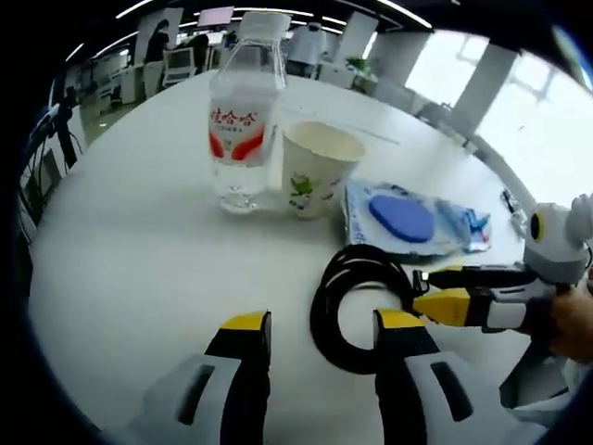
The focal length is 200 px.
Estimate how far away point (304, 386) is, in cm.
10.9
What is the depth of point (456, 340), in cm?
15.7
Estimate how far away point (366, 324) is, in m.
0.152
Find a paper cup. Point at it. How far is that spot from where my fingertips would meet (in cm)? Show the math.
Where the fingertips would meet: pixel (311, 304), depth ≈ 12.4 cm
Paper cup: pixel (316, 167), depth ≈ 14.9 cm
Ahead = object depth - fingertip depth = 14.9 - 12.4 = 2.5 cm
Right of the fingertips ≈ 0.3 cm
Down from the fingertips ≈ -9.8 cm
Straight-line distance = √(ahead² + right² + down²) = √(2.5² + 0.3² + (-9.8)²) = 10.1 cm
